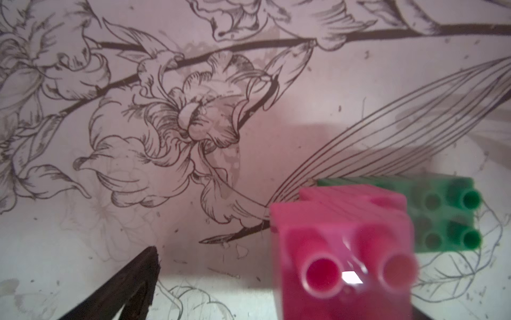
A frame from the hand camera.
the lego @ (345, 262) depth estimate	1.8in
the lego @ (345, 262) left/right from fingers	Right: 1.0in
